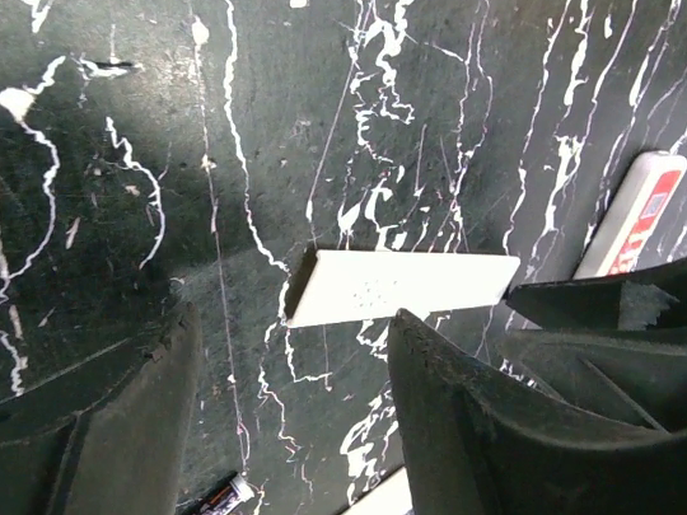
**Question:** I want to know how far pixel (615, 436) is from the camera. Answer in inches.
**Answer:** 2.5 inches

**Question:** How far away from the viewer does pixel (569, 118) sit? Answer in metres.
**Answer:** 0.255 metres

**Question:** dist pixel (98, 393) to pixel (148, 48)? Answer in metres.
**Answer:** 0.069 metres

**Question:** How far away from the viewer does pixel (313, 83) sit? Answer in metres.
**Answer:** 0.143 metres

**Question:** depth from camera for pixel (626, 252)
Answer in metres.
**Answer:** 0.368 metres

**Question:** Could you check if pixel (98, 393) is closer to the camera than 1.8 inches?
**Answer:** no

